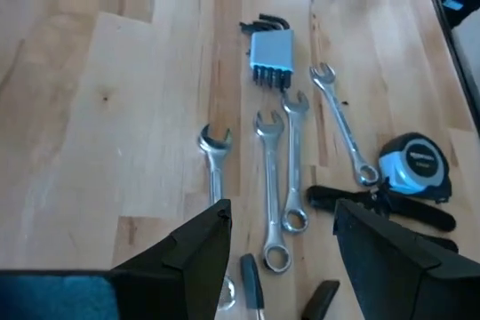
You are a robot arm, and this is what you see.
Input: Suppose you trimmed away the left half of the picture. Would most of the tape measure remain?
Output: yes
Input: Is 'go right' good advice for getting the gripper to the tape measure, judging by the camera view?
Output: yes
